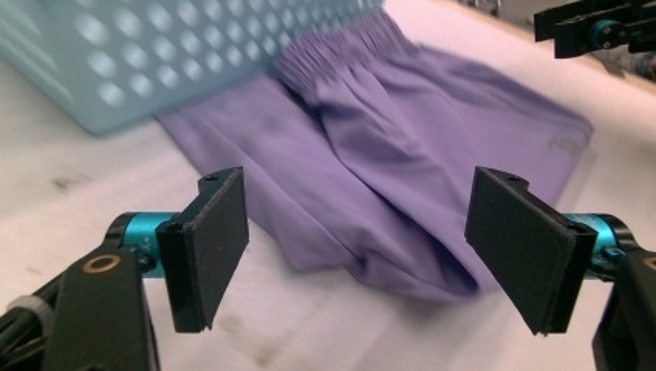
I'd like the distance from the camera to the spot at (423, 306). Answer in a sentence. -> It's 14.1 cm away.
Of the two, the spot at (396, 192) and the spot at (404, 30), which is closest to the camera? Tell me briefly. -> Going with the spot at (396, 192).
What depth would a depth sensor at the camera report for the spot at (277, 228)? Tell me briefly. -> 15.1 cm or so.
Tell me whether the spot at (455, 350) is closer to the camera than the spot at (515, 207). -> no
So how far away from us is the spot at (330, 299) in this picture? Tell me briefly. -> 13.9 cm.
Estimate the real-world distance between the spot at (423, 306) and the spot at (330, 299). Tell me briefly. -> ~3.9 cm
